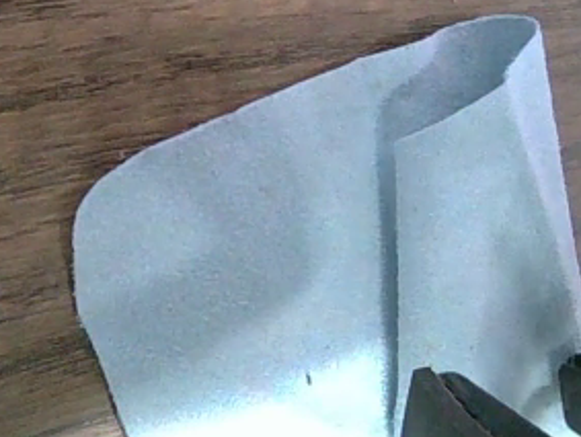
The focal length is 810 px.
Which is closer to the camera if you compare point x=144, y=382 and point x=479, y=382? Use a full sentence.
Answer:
The nearer to the camera, of point x=144, y=382 and point x=479, y=382, is point x=144, y=382.
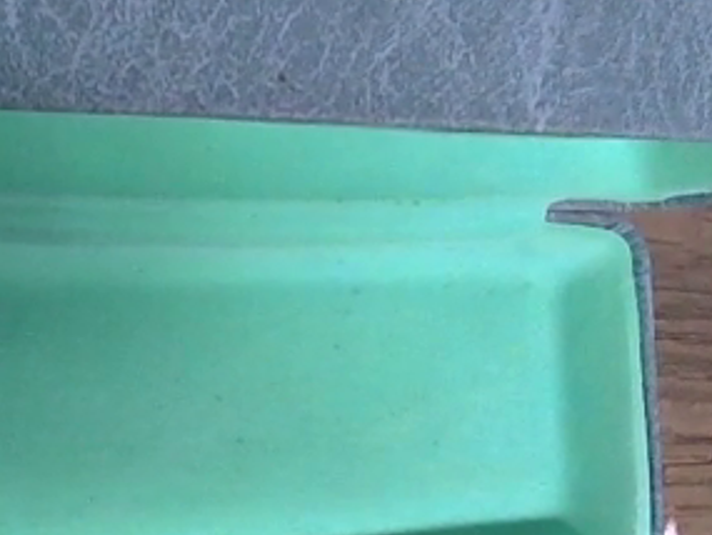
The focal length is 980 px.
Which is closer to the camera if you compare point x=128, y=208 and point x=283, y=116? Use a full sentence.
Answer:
The nearer to the camera, of point x=128, y=208 and point x=283, y=116, is point x=283, y=116.
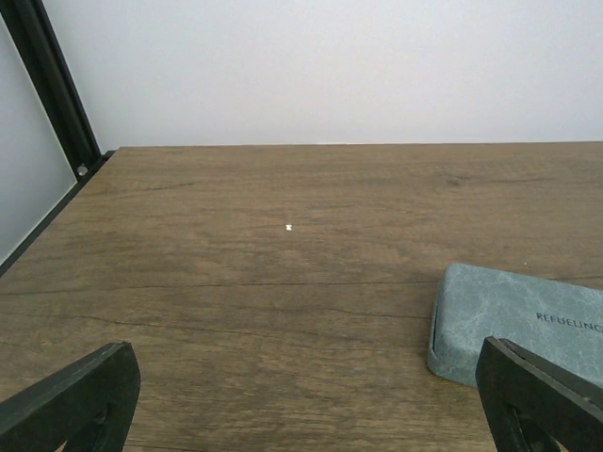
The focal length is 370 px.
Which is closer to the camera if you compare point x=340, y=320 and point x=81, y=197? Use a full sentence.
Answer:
The nearer to the camera, of point x=340, y=320 and point x=81, y=197, is point x=340, y=320.
